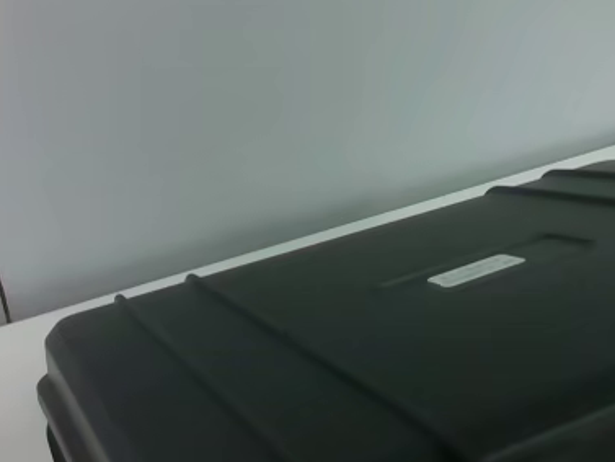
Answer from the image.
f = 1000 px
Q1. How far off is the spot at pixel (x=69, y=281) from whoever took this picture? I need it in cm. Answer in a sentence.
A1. Along the camera's viewing axis, the spot at pixel (x=69, y=281) is 47.1 cm out.

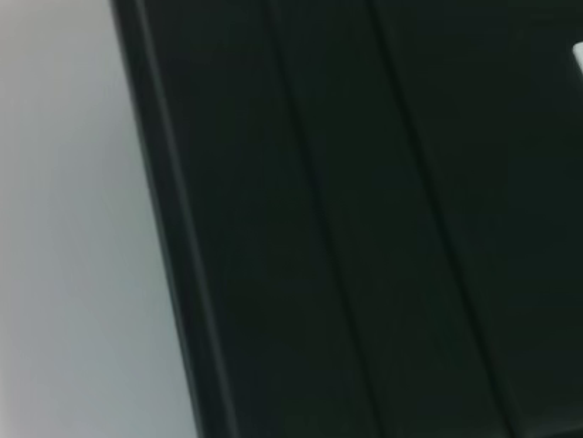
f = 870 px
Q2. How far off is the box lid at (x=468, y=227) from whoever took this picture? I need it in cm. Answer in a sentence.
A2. Along the camera's viewing axis, the box lid at (x=468, y=227) is 18.8 cm out.

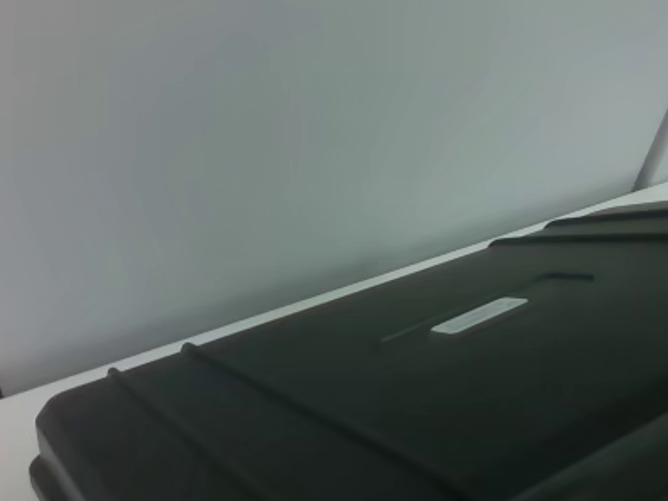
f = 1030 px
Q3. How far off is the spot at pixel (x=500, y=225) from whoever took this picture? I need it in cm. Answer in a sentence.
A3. Along the camera's viewing axis, the spot at pixel (x=500, y=225) is 56.0 cm out.

